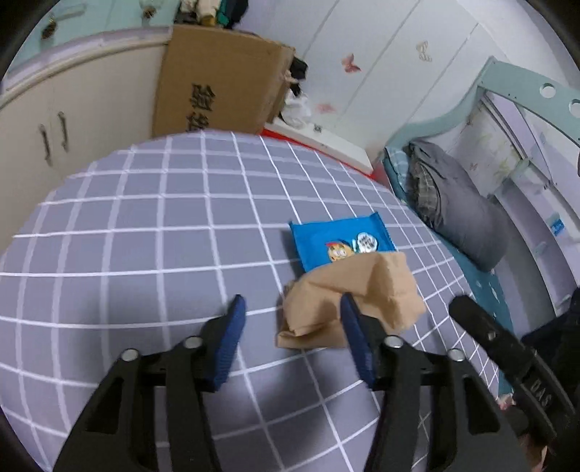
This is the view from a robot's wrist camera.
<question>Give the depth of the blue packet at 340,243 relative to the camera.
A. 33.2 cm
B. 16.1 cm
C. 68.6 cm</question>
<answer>B</answer>
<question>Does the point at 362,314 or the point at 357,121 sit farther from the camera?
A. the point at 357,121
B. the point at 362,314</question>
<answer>A</answer>
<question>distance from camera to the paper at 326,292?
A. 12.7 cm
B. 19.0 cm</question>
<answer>A</answer>
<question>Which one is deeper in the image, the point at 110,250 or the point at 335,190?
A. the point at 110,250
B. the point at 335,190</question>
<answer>B</answer>
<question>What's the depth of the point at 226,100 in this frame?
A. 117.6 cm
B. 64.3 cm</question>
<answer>B</answer>
